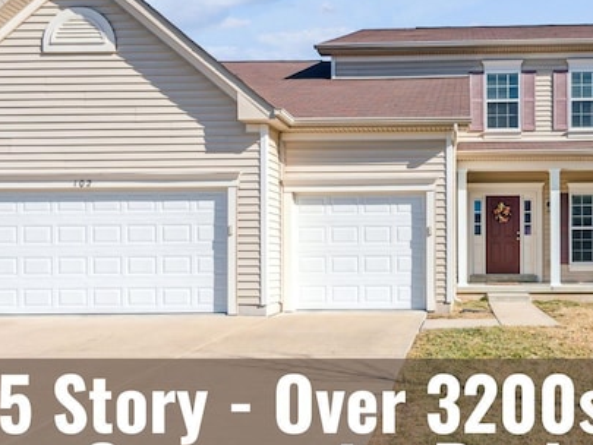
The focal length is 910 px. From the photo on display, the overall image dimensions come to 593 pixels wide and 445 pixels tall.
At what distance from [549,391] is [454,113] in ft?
26.4

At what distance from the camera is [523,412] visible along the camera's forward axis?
24.5 feet

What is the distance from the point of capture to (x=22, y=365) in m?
10.1

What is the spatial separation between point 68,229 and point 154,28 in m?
3.60

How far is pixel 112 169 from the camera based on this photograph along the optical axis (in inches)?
591

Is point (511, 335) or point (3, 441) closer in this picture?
point (3, 441)

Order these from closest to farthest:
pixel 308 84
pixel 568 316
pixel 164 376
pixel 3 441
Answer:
pixel 3 441, pixel 164 376, pixel 568 316, pixel 308 84

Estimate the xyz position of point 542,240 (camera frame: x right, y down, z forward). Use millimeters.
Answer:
(5656, 421, 20781)

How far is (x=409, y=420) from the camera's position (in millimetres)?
7144

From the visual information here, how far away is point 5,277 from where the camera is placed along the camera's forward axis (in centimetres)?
1523

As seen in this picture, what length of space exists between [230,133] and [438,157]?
3.58 metres

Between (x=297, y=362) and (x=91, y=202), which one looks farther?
(x=91, y=202)

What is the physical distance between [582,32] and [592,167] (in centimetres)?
401

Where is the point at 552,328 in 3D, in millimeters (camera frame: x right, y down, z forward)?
(3574, 1480, 12641)

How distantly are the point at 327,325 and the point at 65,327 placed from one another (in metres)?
3.89

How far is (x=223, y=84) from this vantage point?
1455 cm

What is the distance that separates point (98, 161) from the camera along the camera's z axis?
1504 cm

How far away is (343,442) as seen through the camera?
6.59 m

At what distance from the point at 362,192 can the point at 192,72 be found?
3.52 metres

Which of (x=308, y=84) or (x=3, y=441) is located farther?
(x=308, y=84)

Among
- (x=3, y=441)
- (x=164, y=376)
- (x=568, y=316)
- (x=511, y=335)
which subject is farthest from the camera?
(x=568, y=316)

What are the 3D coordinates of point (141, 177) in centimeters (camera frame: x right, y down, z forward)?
(-254, -73, 1495)

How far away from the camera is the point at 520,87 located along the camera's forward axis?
2071 cm
